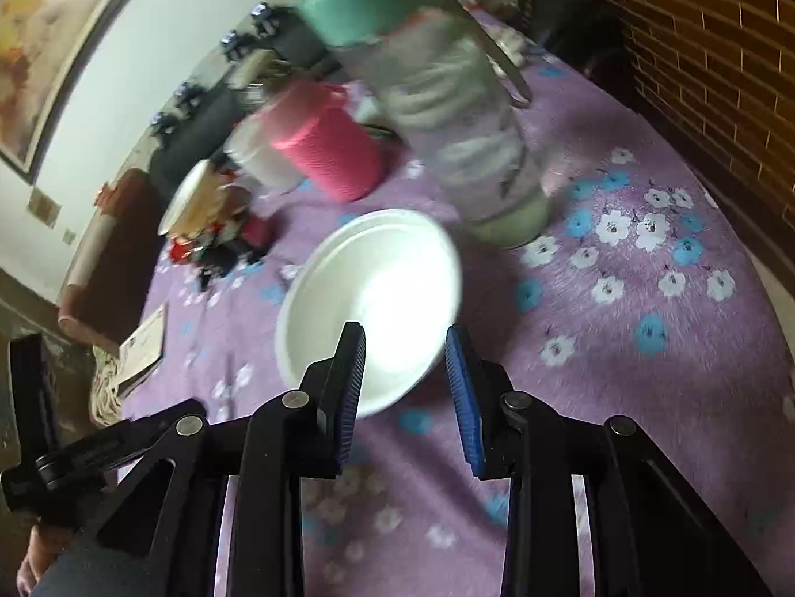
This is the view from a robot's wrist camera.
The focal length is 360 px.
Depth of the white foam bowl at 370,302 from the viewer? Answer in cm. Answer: 27.3 centimeters
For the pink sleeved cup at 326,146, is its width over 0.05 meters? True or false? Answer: true
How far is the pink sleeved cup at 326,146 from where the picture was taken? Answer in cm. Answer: 31.2 centimeters
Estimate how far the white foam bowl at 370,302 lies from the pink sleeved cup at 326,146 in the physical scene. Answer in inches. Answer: 5.8 inches
